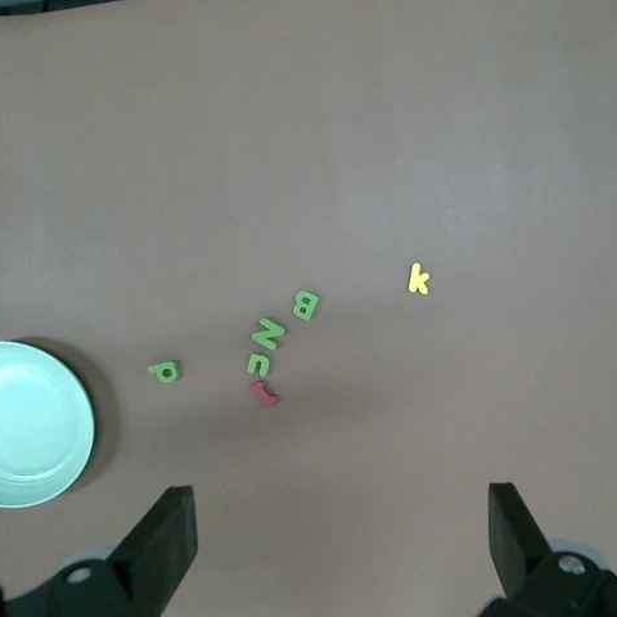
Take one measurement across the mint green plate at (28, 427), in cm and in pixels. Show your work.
True size ~ 19.0 cm
Opposite edges: (28, 346), (28, 505)
Size in pixels = 505 - 346 = 159 px
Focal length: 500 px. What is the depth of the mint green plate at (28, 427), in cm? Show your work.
Distance = focal length * true size / size in pixels = 500 * 19.0 / 159 = 59.7 cm
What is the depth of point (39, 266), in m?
0.579
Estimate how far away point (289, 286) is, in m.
0.586
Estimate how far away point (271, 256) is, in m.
0.582
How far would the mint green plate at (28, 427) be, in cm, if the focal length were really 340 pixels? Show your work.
Distance = focal length * true size / size in pixels = 340 * 19.0 / 159 = 40.6 cm
